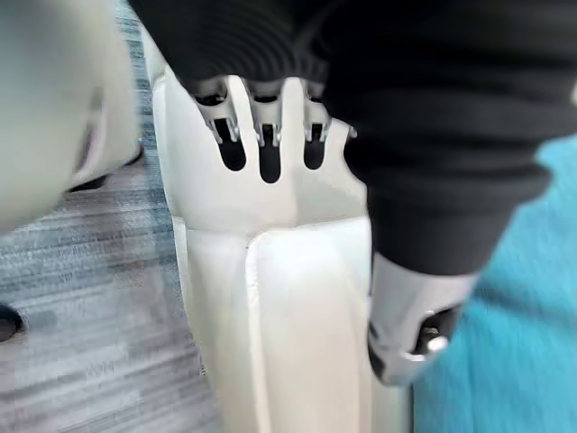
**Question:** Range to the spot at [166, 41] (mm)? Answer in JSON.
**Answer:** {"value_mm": 71}

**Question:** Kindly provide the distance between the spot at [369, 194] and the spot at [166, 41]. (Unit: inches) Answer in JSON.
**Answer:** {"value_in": 2.5}

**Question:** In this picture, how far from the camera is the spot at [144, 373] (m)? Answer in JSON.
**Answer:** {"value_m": 0.583}

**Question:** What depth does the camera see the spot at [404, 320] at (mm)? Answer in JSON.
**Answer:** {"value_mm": 72}

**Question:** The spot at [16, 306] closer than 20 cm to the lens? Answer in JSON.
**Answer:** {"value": false}

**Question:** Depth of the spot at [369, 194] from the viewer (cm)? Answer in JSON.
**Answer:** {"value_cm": 6.5}

